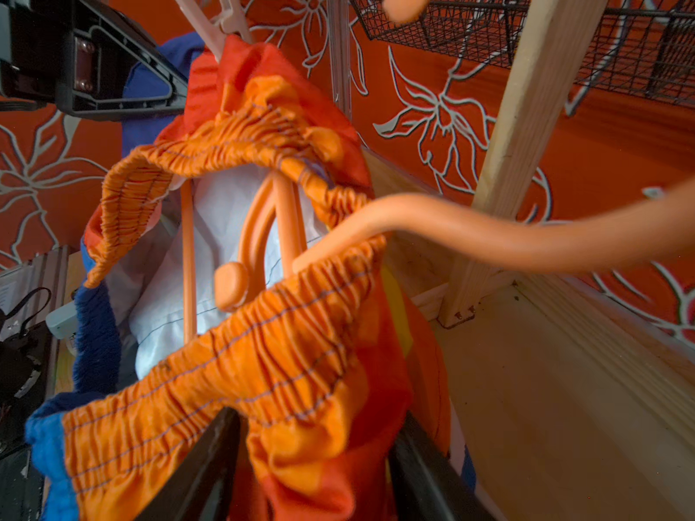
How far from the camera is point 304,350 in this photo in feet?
0.238

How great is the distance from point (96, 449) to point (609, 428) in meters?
0.438

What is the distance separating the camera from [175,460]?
88 mm

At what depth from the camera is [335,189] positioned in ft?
0.301

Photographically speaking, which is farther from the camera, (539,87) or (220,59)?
(539,87)

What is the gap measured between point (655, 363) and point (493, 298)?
15.8 centimetres

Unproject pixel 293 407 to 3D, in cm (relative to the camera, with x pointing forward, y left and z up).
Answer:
(7.2, 1.4, -3.4)

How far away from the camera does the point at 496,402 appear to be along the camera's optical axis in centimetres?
35.6

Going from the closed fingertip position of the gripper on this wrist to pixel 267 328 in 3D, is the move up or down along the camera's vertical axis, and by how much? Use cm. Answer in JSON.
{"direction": "up", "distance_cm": 3.2}

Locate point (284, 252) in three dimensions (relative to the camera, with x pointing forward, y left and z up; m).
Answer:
(0.094, 0.021, 0.002)

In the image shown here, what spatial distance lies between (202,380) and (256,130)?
0.079 m

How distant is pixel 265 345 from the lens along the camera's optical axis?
2.90 inches

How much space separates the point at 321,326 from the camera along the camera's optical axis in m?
0.074

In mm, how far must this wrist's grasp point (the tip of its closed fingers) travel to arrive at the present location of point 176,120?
176

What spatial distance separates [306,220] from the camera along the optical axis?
0.334 feet

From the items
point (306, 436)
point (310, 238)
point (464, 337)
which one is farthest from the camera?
point (464, 337)

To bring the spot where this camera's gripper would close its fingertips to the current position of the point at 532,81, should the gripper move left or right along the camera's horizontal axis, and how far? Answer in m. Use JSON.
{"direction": "right", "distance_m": 0.133}

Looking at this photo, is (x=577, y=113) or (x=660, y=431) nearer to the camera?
(x=660, y=431)

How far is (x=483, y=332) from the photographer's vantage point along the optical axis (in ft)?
1.357

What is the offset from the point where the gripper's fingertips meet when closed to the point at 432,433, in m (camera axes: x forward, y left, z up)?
(0.018, -0.042, -0.011)

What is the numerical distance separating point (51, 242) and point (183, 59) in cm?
67.9

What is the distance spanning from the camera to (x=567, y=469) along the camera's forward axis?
1.029 ft

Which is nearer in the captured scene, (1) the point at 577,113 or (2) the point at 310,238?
(2) the point at 310,238

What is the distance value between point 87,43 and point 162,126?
5.6 cm

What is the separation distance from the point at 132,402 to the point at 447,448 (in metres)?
0.120

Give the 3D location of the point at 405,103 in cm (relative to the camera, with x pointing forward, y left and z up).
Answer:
(63.8, -11.9, 31.5)

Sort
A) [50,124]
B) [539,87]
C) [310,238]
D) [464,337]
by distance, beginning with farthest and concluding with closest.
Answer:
[50,124], [464,337], [539,87], [310,238]
